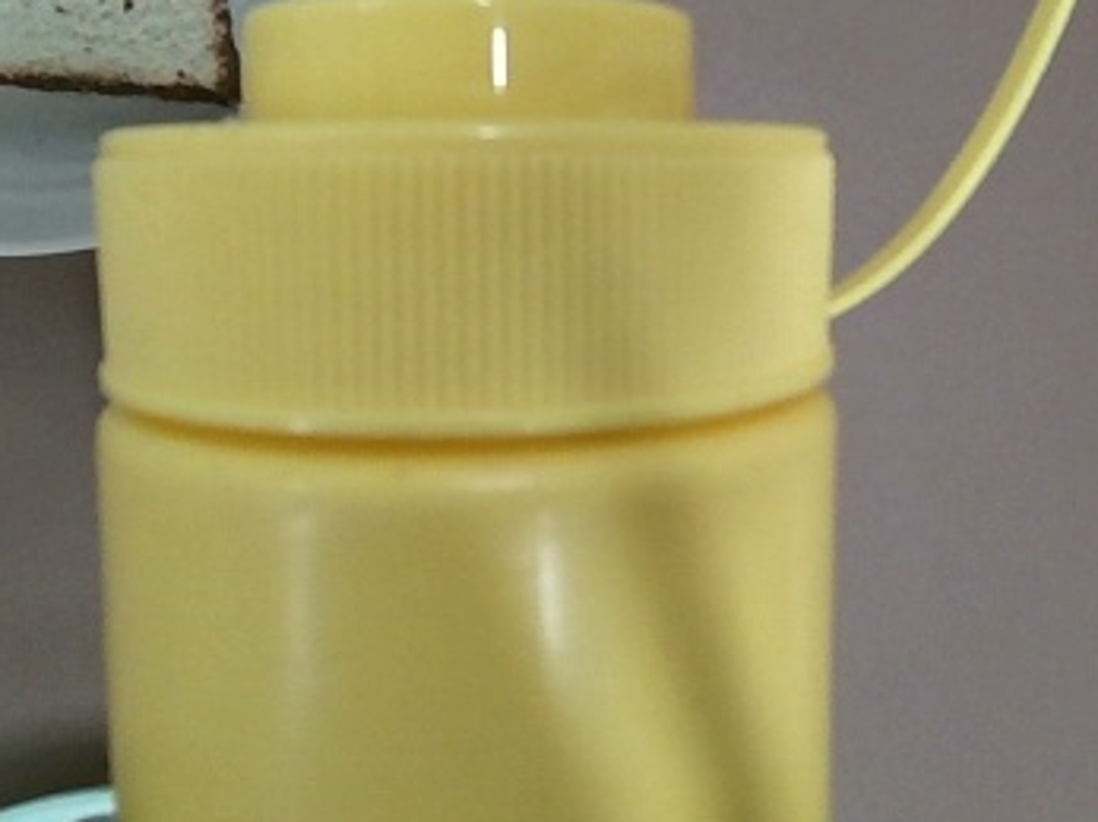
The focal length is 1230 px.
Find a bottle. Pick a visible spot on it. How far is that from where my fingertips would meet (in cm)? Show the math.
Where the fingertips would meet: at (522, 751), depth ≈ 16.4 cm
Bottle: at (463, 456), depth ≈ 8.0 cm
Forward = object depth − fingertip depth = 8.0 − 16.4 = -8.4 cm
Right of the fingertips ≈ 0.2 cm
Down from the fingertips ≈ -5.0 cm
Straight-line distance = √(forward² + right² + down²) = √((-8.4)² + 0.2² + (-5.0)²) = 9.8 cm
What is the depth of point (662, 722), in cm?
8.7
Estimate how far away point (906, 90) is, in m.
0.325
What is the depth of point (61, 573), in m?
0.300
